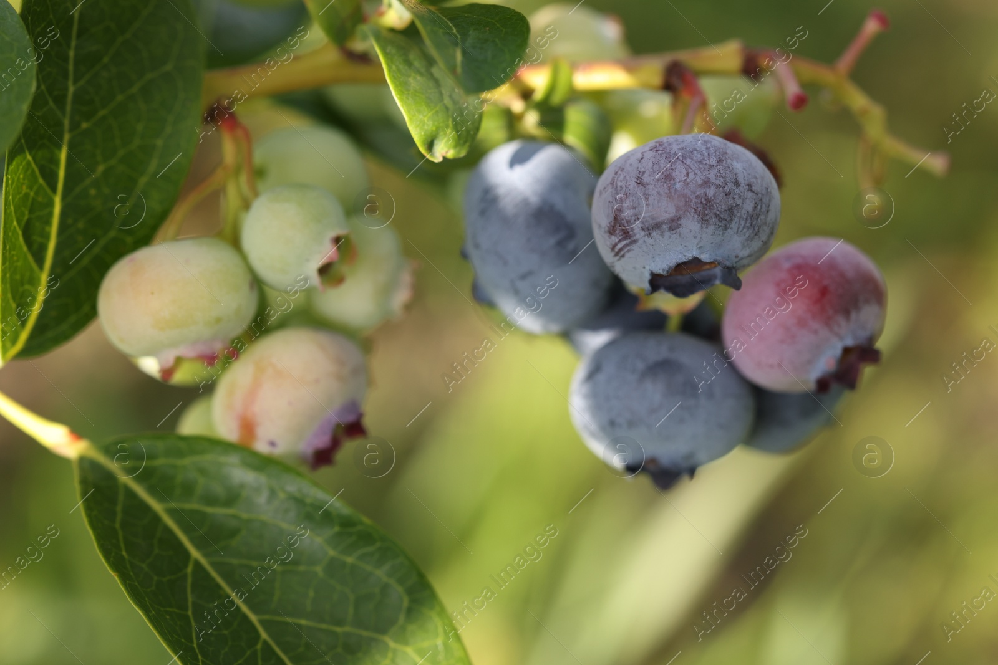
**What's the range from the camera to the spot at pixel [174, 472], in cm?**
about 8.5 cm

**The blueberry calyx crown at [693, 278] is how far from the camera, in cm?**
about 7.1 cm

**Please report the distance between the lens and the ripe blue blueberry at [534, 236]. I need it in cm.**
about 8.3 cm

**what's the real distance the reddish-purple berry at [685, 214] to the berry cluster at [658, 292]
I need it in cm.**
about 1.3 cm

